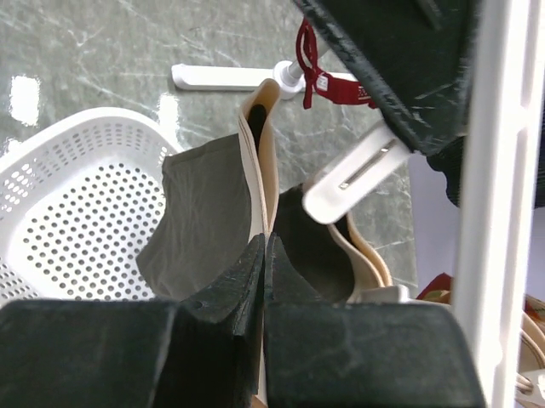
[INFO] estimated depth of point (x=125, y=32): 472mm
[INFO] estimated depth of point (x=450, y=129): 103mm
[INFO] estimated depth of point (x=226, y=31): 541mm
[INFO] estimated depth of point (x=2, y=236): 370mm
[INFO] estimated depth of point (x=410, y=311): 34mm
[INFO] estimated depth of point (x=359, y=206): 614mm
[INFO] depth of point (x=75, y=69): 438mm
